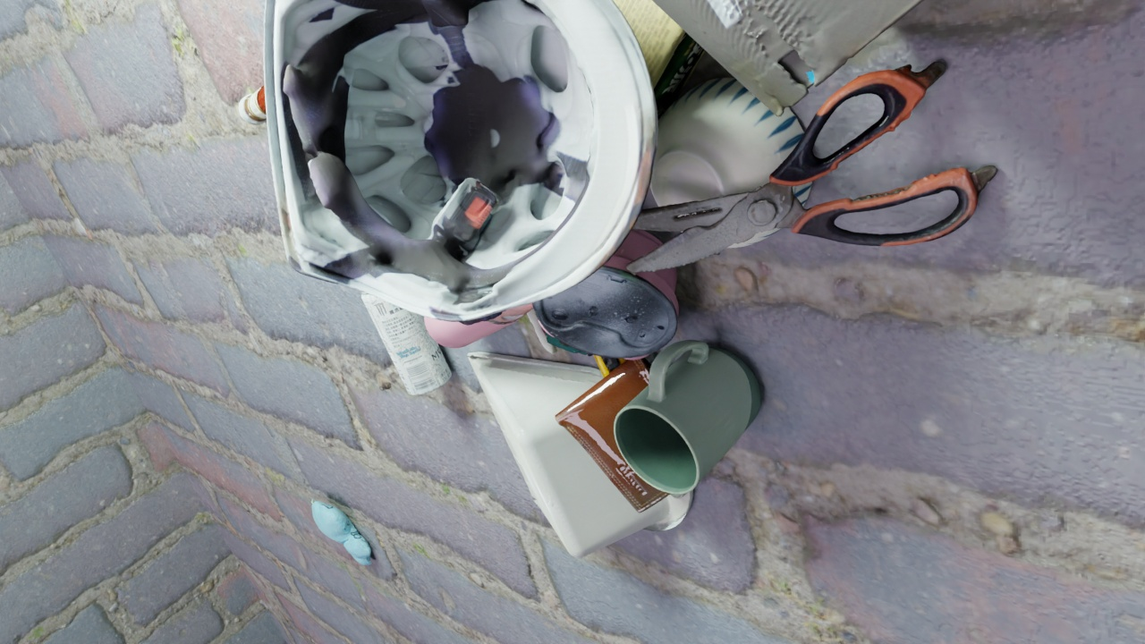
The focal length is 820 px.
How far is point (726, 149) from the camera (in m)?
0.53
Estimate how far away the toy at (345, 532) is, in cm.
157.9
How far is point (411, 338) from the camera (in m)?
0.95
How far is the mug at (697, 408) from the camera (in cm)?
66.4
